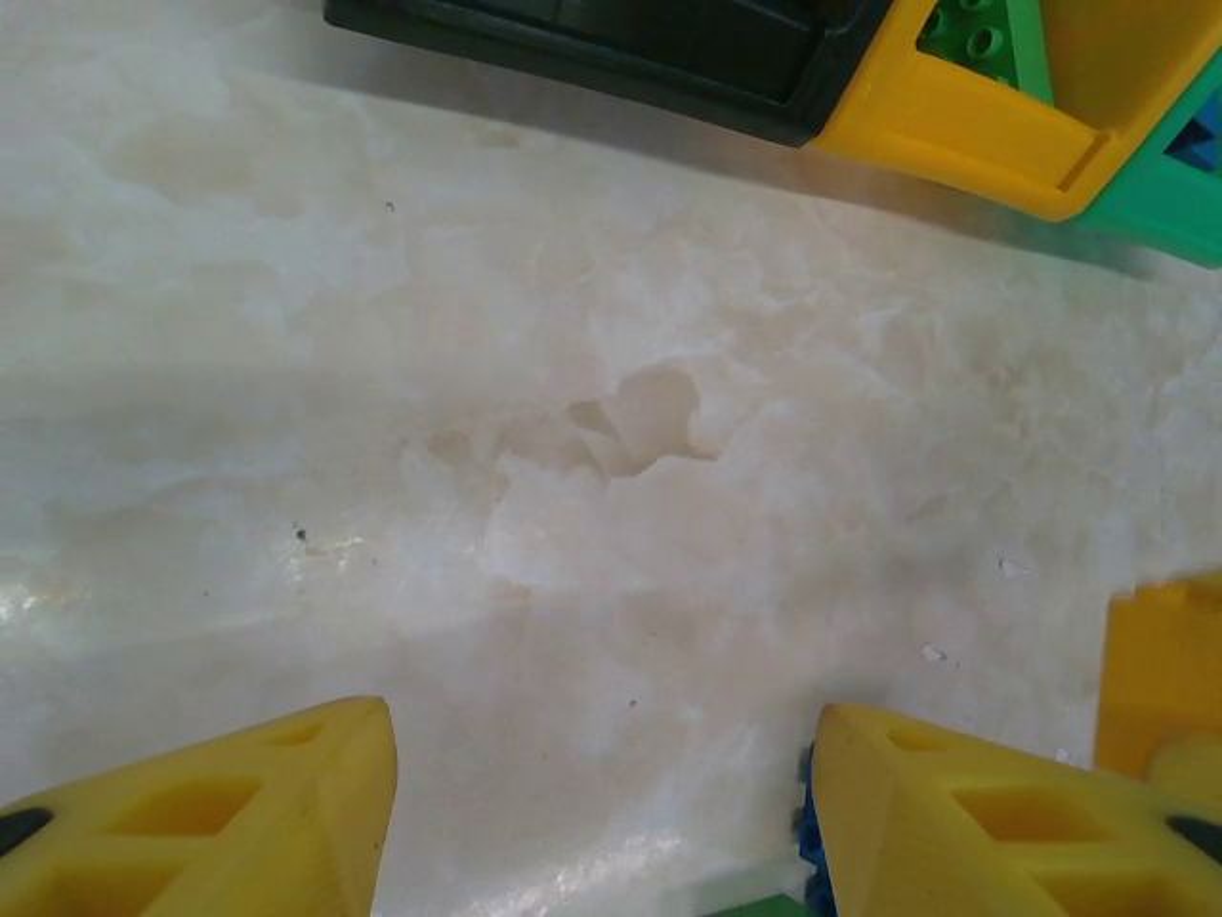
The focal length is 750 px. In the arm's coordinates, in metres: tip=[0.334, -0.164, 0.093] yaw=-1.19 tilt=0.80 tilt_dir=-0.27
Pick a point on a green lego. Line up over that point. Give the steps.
Green lego: pixel (986, 37)
Where the gripper would land: (412, 672)
Gap right in the picture ≈ 0.166 m
Gap up in the picture ≈ 0.192 m
Picture right, in the arm's axes = (cos(yaw), sin(yaw)) = (cos(-1.19), sin(-1.19)) = (0.372, -0.928)
Picture up, in the arm's axes = (-sin(yaw), cos(yaw)) = (0.928, 0.372)
Move = gap right × picture right + gap up × picture up = 0.166 × (0.372, -0.928) + 0.192 × (0.928, 0.372) = (0.240, -0.083) m
Goal = tip + move = (0.334, -0.164) + (0.240, -0.083) = (0.574, -0.247) m
Distance to move = √(0.240² + (-0.083)²) = 0.254 m
Already lined up (within 0.02 m)? 0.254 ≥ 0.02, so no
